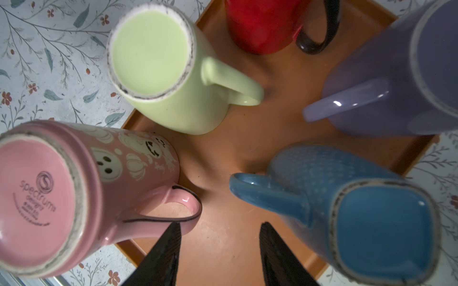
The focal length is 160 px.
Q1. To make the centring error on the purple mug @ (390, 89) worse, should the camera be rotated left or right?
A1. left

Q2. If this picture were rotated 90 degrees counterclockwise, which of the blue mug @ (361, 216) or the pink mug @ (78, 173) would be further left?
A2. the pink mug

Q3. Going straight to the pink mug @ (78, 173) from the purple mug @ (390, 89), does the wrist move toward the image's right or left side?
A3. left

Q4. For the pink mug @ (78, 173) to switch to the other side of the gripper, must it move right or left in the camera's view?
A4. right

